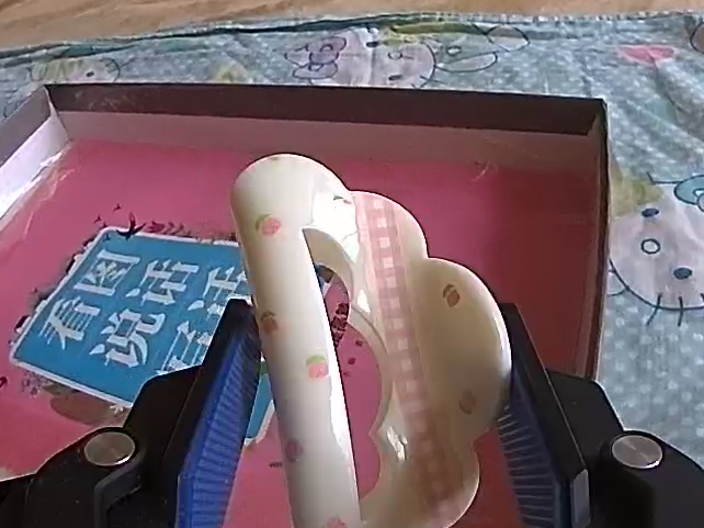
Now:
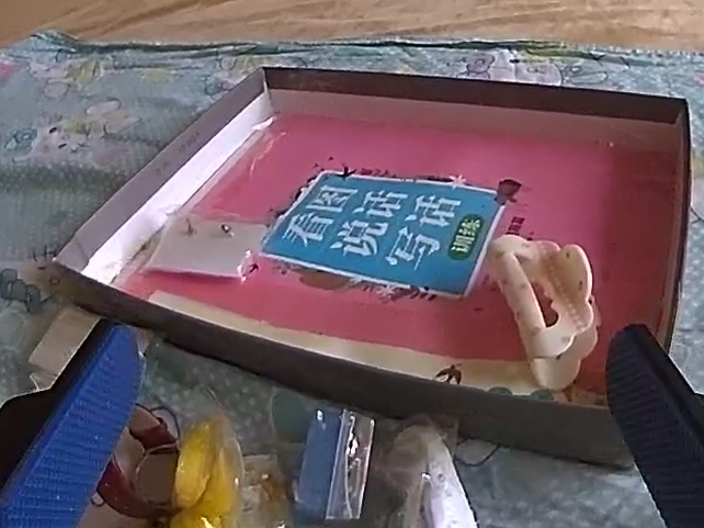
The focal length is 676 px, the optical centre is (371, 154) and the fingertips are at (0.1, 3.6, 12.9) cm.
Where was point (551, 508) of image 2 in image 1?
out of view
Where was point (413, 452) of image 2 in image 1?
out of view
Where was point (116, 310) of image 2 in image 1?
out of view
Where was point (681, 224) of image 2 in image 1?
[594, 298]
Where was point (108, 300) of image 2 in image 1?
out of view
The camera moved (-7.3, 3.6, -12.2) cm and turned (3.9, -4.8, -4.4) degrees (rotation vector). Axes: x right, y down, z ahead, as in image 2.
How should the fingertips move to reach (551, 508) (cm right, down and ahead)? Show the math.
In image 1: out of view, so can't triangulate
Depth by eye ≈ 22.8 cm
Right of the camera ≈ 6.9 cm
Down from the camera ≈ 13.6 cm
Offset = (right, down, depth) − fingertips = (6.9, 13.6, 22.8) − (0.1, 3.6, 12.9) = (6.8, 10.0, 9.9) cm
Between the fingers? no
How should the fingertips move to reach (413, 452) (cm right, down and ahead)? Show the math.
In image 1: out of view, so can't triangulate
Depth by eye ≈ 23.7 cm
Right of the camera ≈ 1.6 cm
Down from the camera ≈ 11.2 cm
Offset = (right, down, depth) − fingertips = (1.6, 11.2, 23.7) − (0.1, 3.6, 12.9) = (1.5, 7.6, 10.8) cm
Between the fingers? no
